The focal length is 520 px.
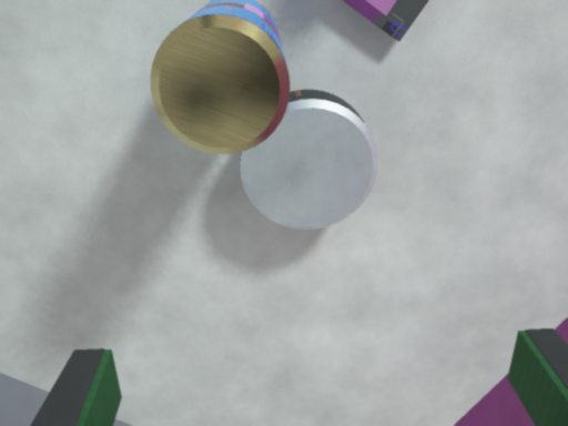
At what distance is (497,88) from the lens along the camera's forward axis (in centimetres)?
33.3

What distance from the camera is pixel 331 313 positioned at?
0.405 meters

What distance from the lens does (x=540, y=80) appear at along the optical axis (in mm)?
332

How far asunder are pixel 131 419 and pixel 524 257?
34.7 cm

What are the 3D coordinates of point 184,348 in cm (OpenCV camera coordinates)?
(-7.9, 10.8, 41.5)

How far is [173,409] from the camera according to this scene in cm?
44.3

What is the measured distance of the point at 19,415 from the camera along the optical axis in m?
0.603

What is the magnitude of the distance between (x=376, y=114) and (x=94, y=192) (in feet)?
0.643

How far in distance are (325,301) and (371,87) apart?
0.165 m

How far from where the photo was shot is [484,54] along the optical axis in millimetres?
324

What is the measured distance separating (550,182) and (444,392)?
200 mm

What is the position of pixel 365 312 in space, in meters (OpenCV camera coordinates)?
(0.064, 0.078, 0.406)

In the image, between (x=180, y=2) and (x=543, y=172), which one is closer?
(x=180, y=2)

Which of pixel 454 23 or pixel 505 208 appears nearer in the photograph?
pixel 454 23

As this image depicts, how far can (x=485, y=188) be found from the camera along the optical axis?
14.32 inches

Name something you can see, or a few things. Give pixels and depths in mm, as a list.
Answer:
- can (222,78): 192 mm

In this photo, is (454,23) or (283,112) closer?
(283,112)

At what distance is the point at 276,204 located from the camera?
324 millimetres
